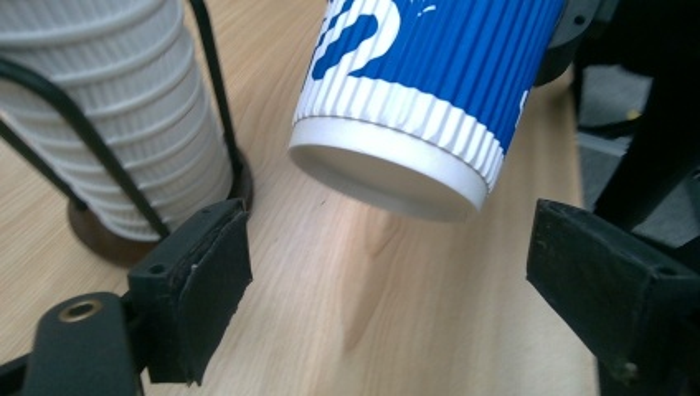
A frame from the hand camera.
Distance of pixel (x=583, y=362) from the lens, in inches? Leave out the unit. 7.4
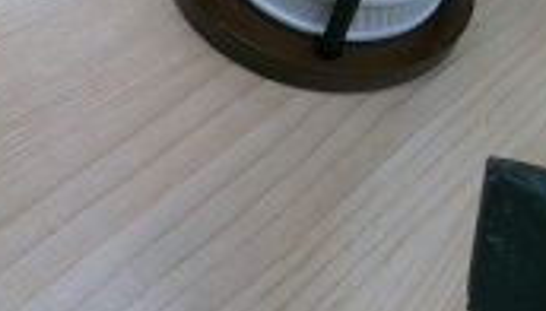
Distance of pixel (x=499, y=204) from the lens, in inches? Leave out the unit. 3.9
